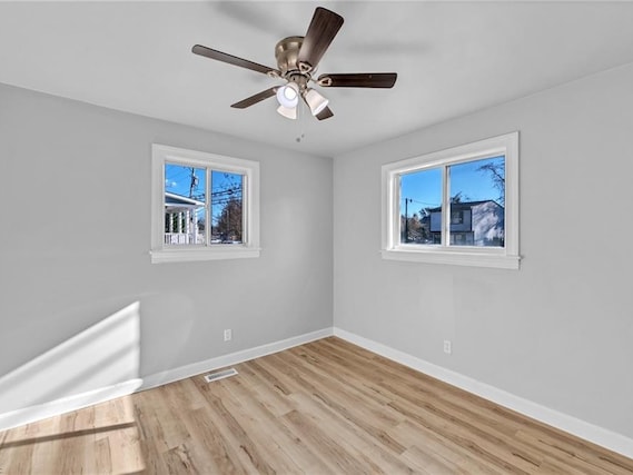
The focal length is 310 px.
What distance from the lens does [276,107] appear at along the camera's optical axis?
8.61 ft

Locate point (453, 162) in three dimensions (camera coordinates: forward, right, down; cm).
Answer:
(299, 134, -73)

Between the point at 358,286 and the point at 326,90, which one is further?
the point at 358,286

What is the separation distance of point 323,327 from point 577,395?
8.77 feet

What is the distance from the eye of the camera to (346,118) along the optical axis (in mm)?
2877

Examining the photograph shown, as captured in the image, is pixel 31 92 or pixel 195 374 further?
pixel 195 374

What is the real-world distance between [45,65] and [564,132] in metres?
3.59

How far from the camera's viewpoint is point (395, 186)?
3.55 m

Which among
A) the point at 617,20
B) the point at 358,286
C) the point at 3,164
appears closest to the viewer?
the point at 617,20

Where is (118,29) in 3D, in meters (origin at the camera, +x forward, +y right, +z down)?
(1.67, -1.07, -1.13)

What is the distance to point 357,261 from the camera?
3.92 m

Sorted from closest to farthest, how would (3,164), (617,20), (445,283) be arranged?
1. (617,20)
2. (3,164)
3. (445,283)

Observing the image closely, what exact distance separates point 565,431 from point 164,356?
10.9 ft

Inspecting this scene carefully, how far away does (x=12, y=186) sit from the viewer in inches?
89.3

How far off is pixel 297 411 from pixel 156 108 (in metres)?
2.80

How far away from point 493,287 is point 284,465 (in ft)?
6.91

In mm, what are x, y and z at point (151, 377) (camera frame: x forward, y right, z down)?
(2846, -1519, 1292)

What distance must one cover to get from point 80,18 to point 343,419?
300 cm

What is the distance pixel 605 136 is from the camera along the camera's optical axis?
2.03 meters

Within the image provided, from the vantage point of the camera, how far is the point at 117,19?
1597 millimetres

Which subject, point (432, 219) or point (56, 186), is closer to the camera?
point (56, 186)

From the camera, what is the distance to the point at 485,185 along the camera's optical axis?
2.79 m

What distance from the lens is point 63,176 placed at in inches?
96.5
